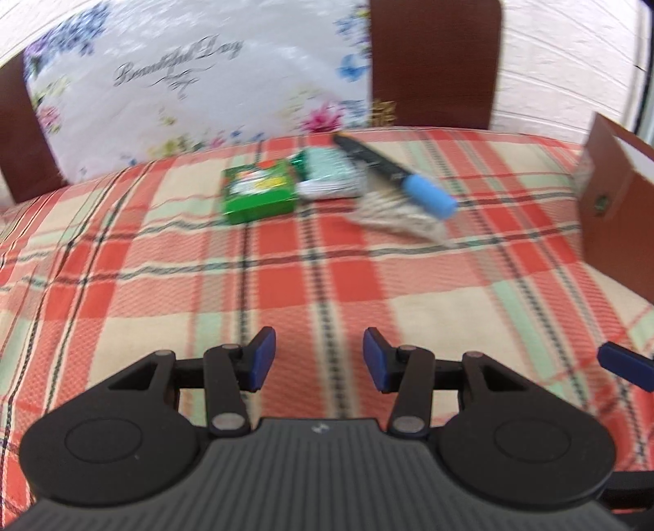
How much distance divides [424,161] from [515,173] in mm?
112

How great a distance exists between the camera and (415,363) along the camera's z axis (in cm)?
8.8

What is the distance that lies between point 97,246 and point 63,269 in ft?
0.136

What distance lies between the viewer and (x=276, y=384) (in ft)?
0.484

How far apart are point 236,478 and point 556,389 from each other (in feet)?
0.605

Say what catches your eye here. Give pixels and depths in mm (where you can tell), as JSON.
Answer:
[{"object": "green box", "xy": [260, 191], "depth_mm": 234}, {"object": "white-green packet", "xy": [331, 174], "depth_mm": 234}, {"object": "blue cap", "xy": [431, 196], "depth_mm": 201}, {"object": "open brown box", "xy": [613, 208]}]

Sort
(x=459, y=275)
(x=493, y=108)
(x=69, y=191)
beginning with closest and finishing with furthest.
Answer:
1. (x=459, y=275)
2. (x=69, y=191)
3. (x=493, y=108)

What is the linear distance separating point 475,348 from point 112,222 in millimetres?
316

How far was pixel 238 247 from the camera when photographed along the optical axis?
0.713ft

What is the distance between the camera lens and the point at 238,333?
0.554ft

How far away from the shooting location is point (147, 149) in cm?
34.4

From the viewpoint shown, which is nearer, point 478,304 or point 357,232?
point 478,304

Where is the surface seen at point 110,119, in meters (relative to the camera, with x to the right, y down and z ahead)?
(-0.270, -0.188, 0.298)

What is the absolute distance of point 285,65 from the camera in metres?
0.301

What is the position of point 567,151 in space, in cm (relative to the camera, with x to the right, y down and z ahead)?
(39.1, -17.5, 33.2)

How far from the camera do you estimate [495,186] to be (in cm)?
26.6

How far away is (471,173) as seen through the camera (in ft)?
0.918

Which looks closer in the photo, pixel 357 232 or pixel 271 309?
pixel 271 309
